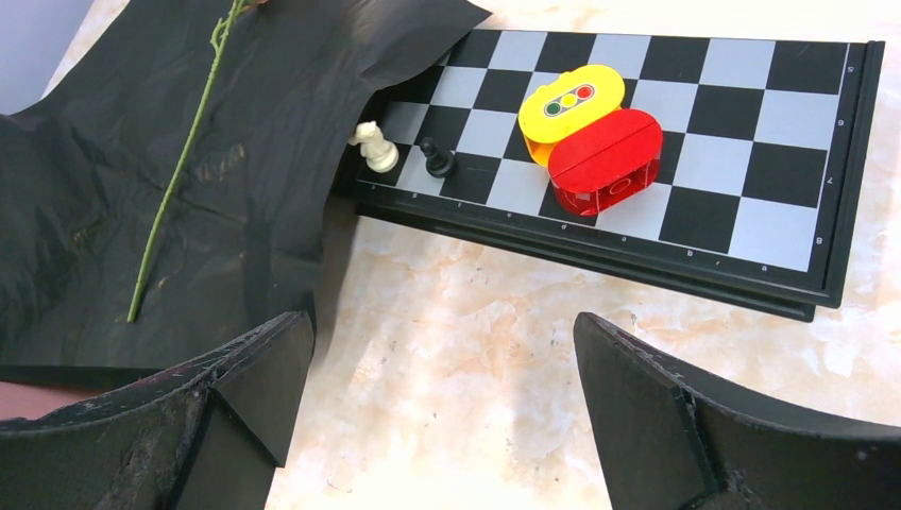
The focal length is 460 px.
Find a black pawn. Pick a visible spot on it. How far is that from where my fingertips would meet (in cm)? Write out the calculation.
Where the fingertips would meet: pixel (438, 321), depth: about 14.9 cm
Black pawn: pixel (439, 156), depth: about 31.3 cm
Ahead = object depth - fingertip depth = 31.3 - 14.9 = 16.4 cm
Right of the fingertips: about -0.4 cm
Down from the fingertips: about -9.0 cm
Total distance = sqrt(ahead^2 + right^2 + down^2) = sqrt(16.4^2 + (-0.4)^2 + (-9.0)^2) = 18.7 cm
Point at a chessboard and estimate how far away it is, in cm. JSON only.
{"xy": [730, 234], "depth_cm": 24.8}
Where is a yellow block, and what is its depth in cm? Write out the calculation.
Location: (571, 101)
Edges: (524, 140), (613, 70)
Apparent span = sqrt((613 - 524)^2 + (140 - 70)^2) = 113 px
Physical span: about 6.6 cm
Distance = focal length * physical span / apparent span = 460 * 6.6 / 113 = 26.9 cm
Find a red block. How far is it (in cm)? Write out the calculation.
Location: (605, 158)
Edges: (555, 190), (661, 132)
Apparent span = sqrt((661 - 555)^2 + (190 - 132)^2) = 121 px
Physical span: about 6.4 cm
Distance = focal length * physical span / apparent span = 460 * 6.4 / 121 = 24.3 cm
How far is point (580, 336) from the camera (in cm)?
14.3
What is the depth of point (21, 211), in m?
0.485
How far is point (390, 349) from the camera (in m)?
0.335
